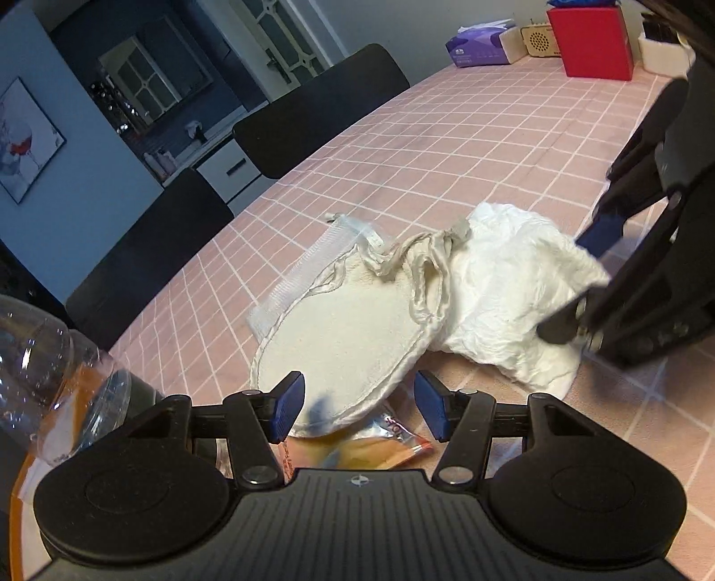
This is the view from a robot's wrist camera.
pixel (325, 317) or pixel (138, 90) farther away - Pixel (138, 90).
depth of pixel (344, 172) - 45.4 cm.
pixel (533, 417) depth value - 7.8 cm.
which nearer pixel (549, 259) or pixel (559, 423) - Pixel (559, 423).
